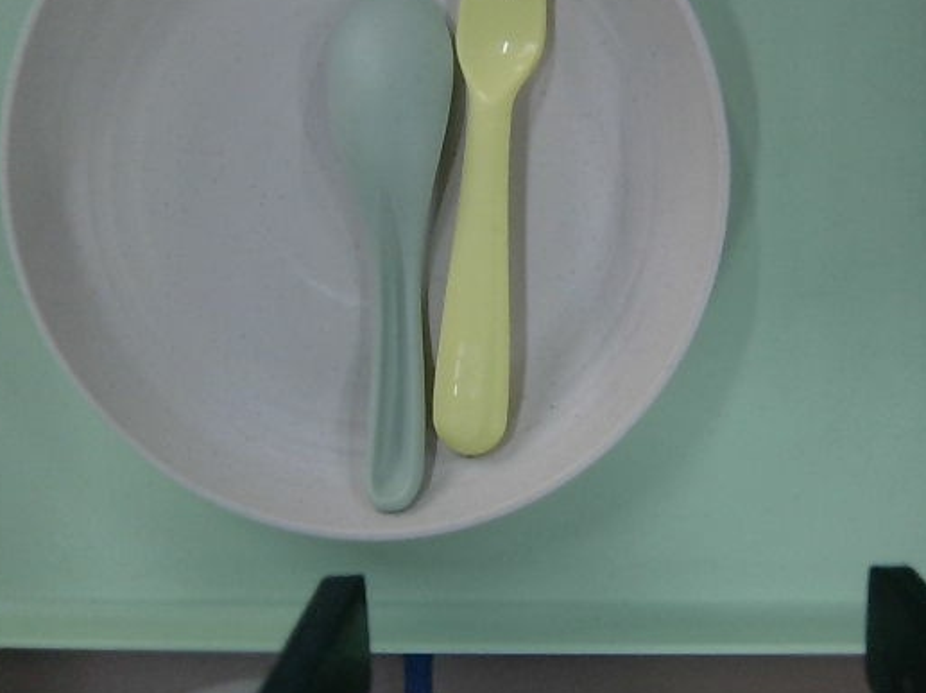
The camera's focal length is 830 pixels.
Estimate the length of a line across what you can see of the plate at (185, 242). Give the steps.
Physical size ≈ 19.7 cm
Edge pixels: (4, 198), (726, 198)
Size in the image = 726 − 4 = 722 px
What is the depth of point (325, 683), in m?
0.120
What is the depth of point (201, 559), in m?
0.267
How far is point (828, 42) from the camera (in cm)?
24.2
